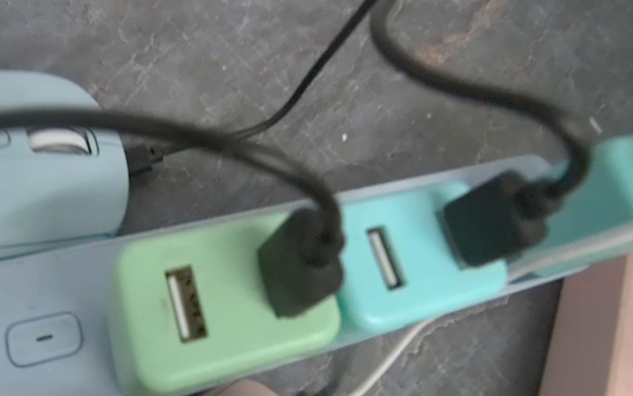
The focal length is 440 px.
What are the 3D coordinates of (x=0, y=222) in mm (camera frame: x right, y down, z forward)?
(-82, 5, 100)

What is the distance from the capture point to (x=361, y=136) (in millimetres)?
208

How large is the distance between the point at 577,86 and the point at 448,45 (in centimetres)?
7.6

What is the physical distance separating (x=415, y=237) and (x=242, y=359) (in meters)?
0.04

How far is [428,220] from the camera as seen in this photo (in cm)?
10.4

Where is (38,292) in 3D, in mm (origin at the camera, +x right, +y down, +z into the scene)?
(-71, 23, 100)

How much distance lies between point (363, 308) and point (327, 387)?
8.0 centimetres

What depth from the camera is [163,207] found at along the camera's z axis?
0.506ft

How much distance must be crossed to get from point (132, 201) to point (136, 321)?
0.298ft

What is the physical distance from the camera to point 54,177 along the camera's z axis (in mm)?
113

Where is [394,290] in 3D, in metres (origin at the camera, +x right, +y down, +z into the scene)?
(0.014, 0.018, 0.094)

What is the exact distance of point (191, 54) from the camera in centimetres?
18.5

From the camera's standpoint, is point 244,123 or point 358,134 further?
point 358,134

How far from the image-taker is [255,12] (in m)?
0.21

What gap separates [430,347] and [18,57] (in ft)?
0.61

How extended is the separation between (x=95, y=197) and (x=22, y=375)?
5.2 cm

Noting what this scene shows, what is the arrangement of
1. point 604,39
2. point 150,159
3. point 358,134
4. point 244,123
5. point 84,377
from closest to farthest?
point 84,377, point 150,159, point 244,123, point 358,134, point 604,39

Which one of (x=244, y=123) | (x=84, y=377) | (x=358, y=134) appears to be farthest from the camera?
(x=358, y=134)

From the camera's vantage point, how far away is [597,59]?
0.30 metres

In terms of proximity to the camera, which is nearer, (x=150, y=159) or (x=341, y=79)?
(x=150, y=159)

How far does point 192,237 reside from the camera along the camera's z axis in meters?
0.08

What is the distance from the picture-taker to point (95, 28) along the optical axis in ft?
0.55

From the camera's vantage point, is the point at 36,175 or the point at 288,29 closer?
the point at 36,175
